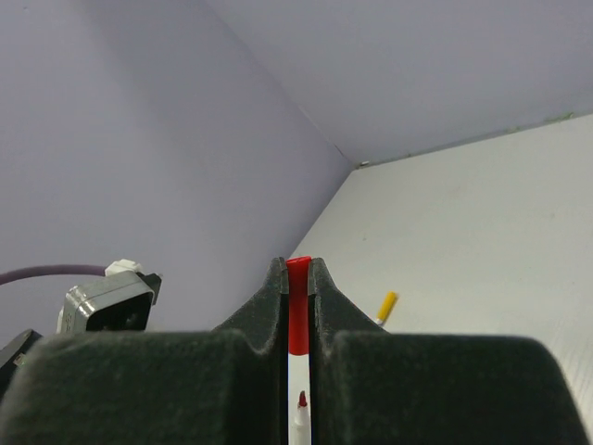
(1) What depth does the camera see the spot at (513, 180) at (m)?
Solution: 0.487
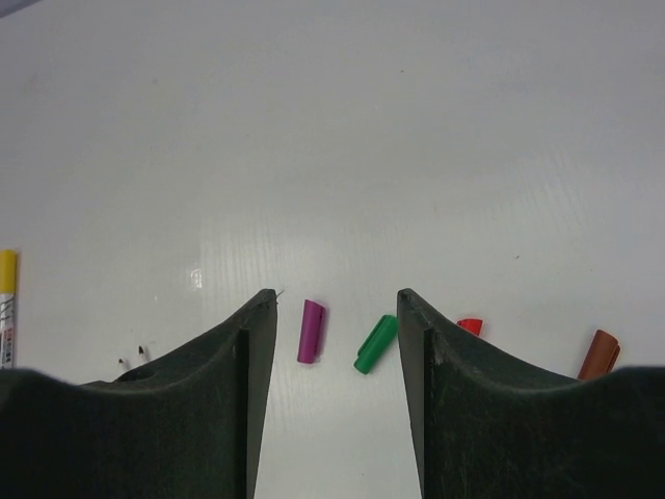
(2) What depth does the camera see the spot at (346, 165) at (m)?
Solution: 0.302
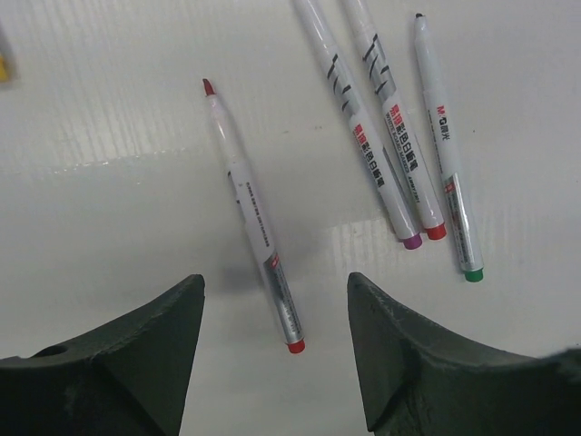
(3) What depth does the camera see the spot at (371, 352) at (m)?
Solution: 0.105
